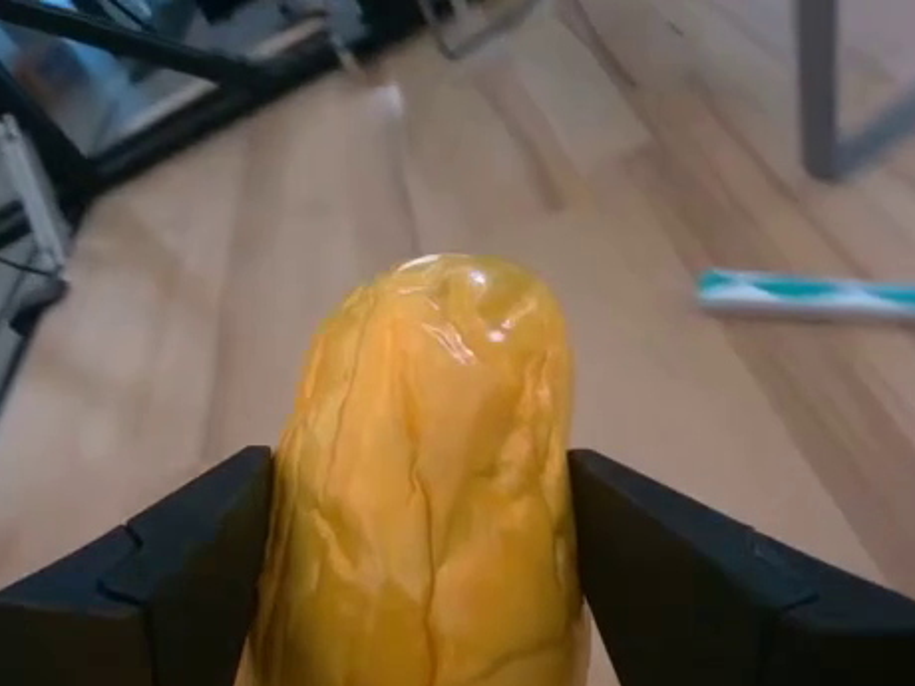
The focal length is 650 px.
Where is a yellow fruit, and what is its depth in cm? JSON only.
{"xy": [420, 617], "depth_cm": 8.5}
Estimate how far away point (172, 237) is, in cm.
53.3
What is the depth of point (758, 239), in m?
0.27
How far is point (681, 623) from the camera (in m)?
0.07
